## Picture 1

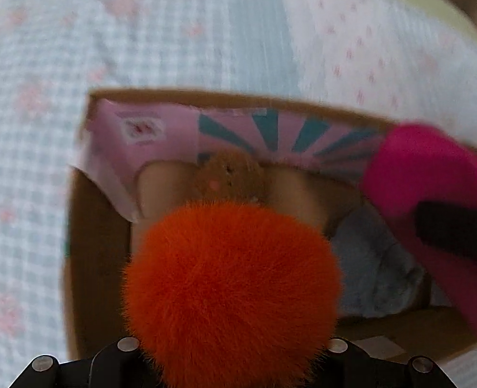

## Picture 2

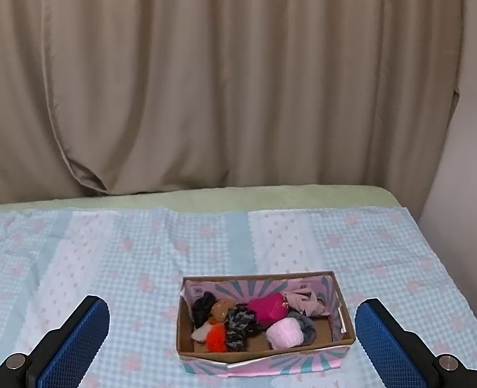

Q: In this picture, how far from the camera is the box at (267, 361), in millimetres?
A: about 414 mm
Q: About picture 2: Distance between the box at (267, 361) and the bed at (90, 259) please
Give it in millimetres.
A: about 506 mm
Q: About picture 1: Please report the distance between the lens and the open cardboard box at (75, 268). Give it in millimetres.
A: about 123 mm
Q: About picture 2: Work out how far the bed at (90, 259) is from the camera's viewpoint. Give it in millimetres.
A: about 671 mm
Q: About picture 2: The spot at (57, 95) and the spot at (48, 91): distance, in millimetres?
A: about 33 mm
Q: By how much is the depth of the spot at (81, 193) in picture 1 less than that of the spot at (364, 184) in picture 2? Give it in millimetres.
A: 903 mm
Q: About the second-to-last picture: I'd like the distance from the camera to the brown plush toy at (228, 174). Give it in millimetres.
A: about 186 mm
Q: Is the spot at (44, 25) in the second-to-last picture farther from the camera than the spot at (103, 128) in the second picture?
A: no
